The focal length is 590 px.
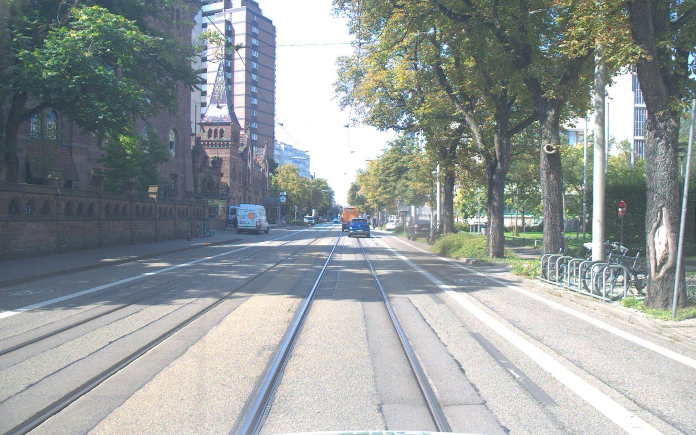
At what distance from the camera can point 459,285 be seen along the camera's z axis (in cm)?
1381

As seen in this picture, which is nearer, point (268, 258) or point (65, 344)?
point (65, 344)

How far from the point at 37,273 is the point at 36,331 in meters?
8.13

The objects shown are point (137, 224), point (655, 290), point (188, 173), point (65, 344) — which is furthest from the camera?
point (188, 173)

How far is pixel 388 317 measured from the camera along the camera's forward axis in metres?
9.10

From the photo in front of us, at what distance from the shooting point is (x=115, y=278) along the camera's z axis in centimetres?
1442

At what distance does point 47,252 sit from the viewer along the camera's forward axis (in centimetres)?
1993

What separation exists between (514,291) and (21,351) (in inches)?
376

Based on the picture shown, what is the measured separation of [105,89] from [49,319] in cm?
1569

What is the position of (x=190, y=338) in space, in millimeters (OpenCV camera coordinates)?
(-1991, 1449, 7130)

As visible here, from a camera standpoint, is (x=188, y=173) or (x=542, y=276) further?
(x=188, y=173)

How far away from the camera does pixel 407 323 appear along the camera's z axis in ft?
28.3

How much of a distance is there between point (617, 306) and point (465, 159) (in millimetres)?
21765

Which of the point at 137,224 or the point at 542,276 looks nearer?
the point at 542,276

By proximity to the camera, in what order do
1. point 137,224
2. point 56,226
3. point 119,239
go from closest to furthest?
point 56,226, point 119,239, point 137,224

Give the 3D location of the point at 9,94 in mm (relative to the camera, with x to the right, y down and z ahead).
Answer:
(-11536, -3825, 19627)

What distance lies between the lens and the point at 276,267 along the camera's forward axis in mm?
17705

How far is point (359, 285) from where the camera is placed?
13.3m

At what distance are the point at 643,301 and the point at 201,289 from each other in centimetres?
852

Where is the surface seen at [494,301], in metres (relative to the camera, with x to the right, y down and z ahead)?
(2.68, 1.58, 11.18)

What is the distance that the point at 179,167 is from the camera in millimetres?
51469

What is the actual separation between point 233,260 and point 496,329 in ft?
44.3

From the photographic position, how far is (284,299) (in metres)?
10.8
